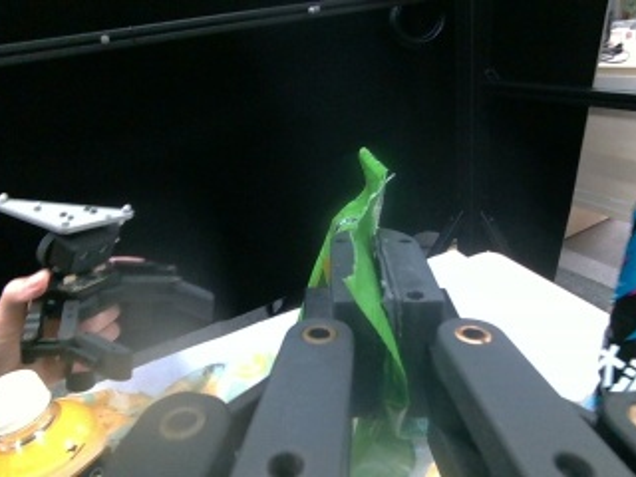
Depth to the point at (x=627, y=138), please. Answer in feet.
4.4 ft
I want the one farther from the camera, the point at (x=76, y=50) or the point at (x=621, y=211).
The point at (x=621, y=211)
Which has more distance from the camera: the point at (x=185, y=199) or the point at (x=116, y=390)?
The point at (x=185, y=199)
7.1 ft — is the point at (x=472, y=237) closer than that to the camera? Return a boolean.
True
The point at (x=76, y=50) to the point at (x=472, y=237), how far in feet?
4.4 ft
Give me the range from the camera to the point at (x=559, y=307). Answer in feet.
1.5 ft
